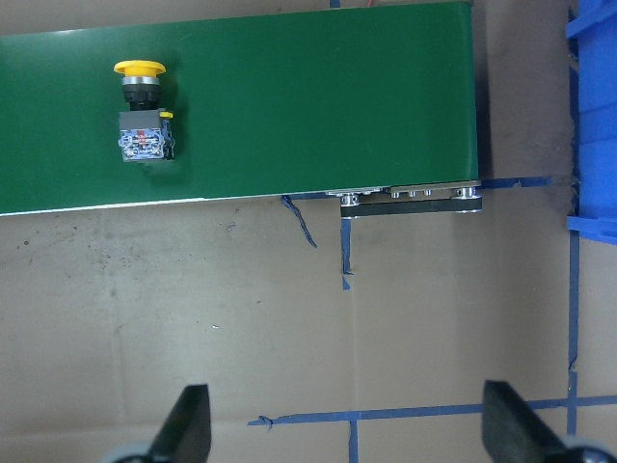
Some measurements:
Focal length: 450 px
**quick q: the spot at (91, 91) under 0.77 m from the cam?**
yes

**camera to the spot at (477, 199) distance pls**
388 mm

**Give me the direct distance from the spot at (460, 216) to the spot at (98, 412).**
436 mm

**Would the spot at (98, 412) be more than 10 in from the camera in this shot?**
yes

